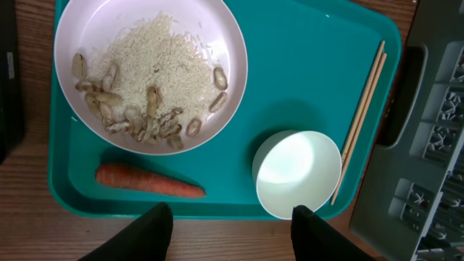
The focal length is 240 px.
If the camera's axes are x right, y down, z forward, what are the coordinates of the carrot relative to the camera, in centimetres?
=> (-12.1, 4.6, 24.6)
